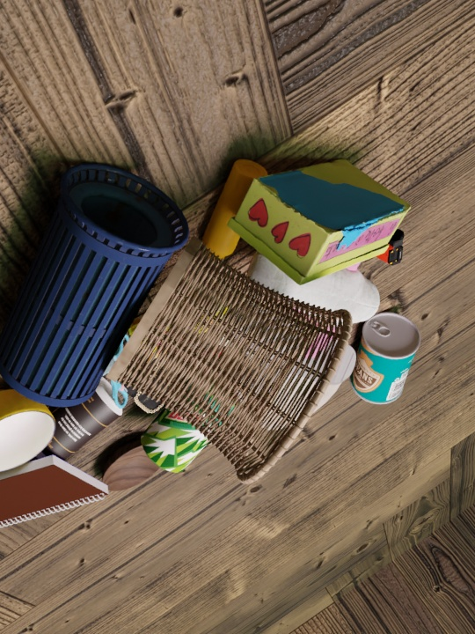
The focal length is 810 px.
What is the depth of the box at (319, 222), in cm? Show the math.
Edge pixels: (261, 176), (375, 256)
Actual span ≈ 16.9 cm
Span in pixels = √((375 − 261)² + (256 − 176)²) = 139 px
Distance = focal length × actual span ÷ span in pixels = 810 × 16.9 ÷ 139 = 98.5 cm
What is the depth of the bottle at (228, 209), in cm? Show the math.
Edge pixels: (254, 161), (214, 254)
Actual span ≈ 12.4 cm
Span in pixels = √((254 − 214)² + (254 − 161)²) = 101 px
Distance = focal length × actual span ÷ span in pixels = 810 × 12.4 ÷ 101 = 99.4 cm
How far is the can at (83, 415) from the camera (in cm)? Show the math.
Edge pixels: (46, 450), (124, 387)
Actual span ≈ 13.7 cm
Span in pixels = √((124 − 46)² + (450 − 387)²) = 100 px
Distance = focal length × actual span ÷ span in pixels = 810 × 13.7 ÷ 100 = 111.0 cm
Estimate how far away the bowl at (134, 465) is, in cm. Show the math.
Edge pixels: (108, 489), (150, 458)
Actual span ≈ 8.4 cm
Span in pixels = √((150 − 108)² + (489 − 458)²) = 52 px
Distance = focal length × actual span ÷ span in pixels = 810 × 8.4 ÷ 52 = 130.8 cm
